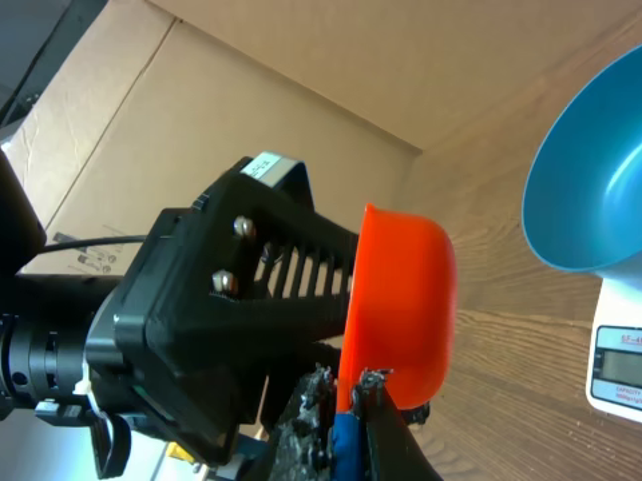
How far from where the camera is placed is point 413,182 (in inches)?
38.99

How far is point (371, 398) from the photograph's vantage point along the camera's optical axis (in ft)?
0.256

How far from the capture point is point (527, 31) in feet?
1.825

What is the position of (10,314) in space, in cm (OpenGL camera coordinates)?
(-11.6, -2.8, -17.1)

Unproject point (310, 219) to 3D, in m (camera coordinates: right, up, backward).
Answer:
(-0.003, 0.007, -0.144)

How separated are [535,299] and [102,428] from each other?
0.406 metres

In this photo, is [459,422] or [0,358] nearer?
[0,358]

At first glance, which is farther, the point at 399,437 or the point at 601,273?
the point at 601,273

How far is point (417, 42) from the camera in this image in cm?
66.5

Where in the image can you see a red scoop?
(397,301)

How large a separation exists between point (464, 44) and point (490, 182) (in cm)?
20.8

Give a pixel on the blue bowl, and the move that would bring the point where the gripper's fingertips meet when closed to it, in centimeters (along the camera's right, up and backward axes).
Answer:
[638,147], offset (24.1, 10.7, -22.4)

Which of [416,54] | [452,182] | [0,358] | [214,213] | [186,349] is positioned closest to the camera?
[186,349]

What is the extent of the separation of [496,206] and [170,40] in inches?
30.41

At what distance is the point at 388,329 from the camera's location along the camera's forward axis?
0.110 m

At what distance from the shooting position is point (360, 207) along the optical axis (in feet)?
3.380

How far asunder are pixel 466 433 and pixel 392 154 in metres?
0.726

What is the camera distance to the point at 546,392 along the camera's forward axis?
1.236 ft

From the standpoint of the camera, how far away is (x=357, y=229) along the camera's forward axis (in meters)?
1.030
